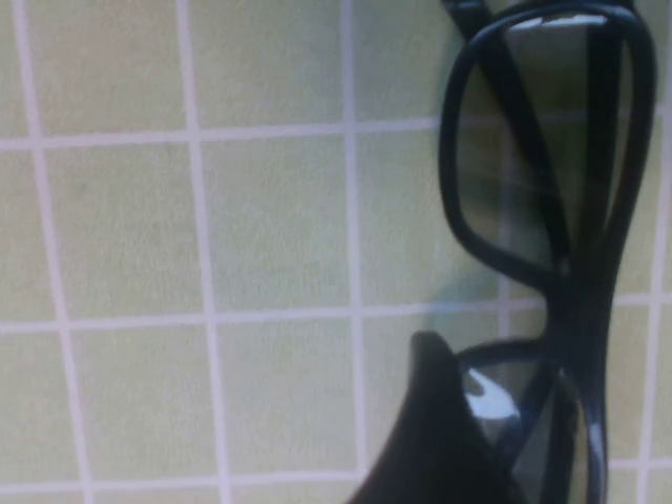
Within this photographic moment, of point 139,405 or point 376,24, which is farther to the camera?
point 139,405

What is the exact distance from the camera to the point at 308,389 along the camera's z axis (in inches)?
7.09

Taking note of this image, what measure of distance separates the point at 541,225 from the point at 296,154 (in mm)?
67

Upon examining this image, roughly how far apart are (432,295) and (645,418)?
0.07m

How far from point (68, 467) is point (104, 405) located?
2.2 cm

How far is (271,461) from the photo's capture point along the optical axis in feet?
0.61

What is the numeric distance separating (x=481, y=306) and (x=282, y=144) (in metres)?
0.07

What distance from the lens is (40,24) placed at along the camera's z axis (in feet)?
0.51

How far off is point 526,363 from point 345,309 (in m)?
0.05

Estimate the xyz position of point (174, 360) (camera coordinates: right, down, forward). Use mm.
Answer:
(-44, 26, 176)

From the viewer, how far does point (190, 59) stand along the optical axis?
159 millimetres

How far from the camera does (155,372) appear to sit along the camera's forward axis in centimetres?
17.7

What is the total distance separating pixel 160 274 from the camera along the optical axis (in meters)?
0.17

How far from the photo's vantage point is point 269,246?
170 mm

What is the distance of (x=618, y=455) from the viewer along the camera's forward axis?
0.620 ft

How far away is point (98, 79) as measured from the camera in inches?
6.28

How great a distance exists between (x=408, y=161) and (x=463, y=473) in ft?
0.37

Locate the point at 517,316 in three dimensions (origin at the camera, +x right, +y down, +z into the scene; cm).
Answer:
(5.1, 1.4, 17.7)

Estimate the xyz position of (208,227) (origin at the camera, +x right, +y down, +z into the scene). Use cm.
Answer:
(-3.3, -1.0, 16.8)
